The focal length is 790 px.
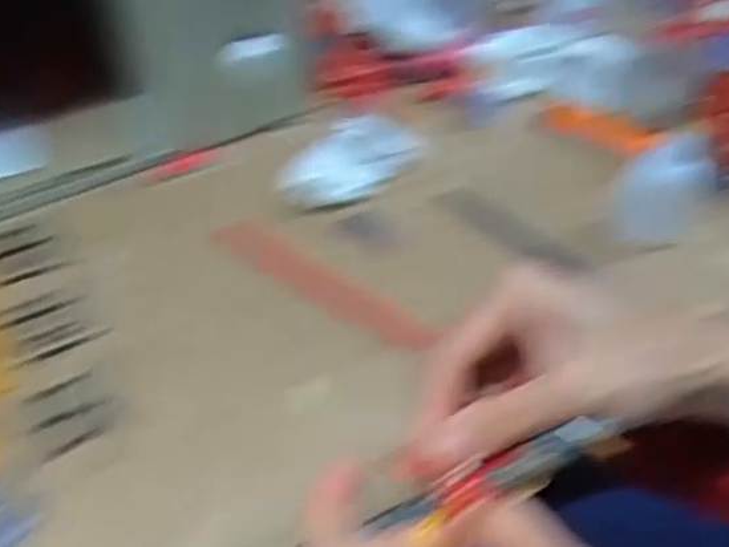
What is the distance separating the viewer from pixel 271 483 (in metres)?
0.401

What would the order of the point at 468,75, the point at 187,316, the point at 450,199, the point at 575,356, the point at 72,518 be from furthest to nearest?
the point at 468,75 > the point at 450,199 > the point at 187,316 > the point at 72,518 > the point at 575,356

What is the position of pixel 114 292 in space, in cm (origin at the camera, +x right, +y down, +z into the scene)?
(-14.9, 1.1, 46.3)

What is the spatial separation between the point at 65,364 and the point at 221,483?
0.376 feet

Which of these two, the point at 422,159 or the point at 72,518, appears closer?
the point at 72,518

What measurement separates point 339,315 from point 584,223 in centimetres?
17.3

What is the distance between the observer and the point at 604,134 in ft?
1.826

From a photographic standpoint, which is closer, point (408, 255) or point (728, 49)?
point (408, 255)

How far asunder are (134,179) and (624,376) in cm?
35.2

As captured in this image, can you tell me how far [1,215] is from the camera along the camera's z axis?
0.494 meters

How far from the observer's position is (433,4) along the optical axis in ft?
2.055

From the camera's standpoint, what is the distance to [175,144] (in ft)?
1.907

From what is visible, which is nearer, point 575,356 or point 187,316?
point 575,356

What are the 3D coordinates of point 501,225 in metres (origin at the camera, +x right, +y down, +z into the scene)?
(0.089, -0.032, 0.515)

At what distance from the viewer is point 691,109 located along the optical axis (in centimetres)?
55.2

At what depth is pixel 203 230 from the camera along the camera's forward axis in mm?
486

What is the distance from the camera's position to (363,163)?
520 mm

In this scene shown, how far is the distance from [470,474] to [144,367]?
217mm

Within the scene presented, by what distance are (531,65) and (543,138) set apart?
65 millimetres

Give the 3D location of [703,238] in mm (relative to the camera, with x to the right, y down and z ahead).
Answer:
(212, -22, 501)

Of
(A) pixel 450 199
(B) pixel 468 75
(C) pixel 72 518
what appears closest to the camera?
(C) pixel 72 518

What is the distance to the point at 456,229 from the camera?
509 millimetres

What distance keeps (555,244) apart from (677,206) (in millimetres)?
75
